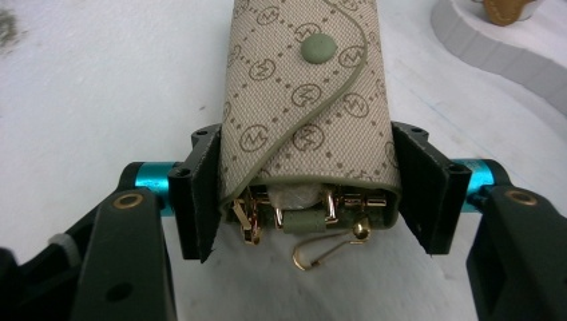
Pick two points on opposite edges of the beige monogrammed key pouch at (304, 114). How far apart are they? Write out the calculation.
Physical size ≈ 4.9 cm
Endpoints: (223, 114), (388, 114)
Size in pixels = 388 - 223 = 165 px
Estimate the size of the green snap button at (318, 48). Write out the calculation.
Physical size ≈ 1.0 cm
Endpoints: (301, 48), (336, 48)
Size in pixels = 336 - 301 = 35 px
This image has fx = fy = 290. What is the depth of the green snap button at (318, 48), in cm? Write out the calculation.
Depth = focal length × physical size / size in pixels = 290 × 1.0 / 35 = 8.3 cm
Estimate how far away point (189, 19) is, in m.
0.145
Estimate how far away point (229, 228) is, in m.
0.100
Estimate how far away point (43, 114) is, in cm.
12.1
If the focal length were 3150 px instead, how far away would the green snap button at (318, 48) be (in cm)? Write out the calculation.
Depth = focal length × physical size / size in pixels = 3150 × 1.0 / 35 = 90.0 cm
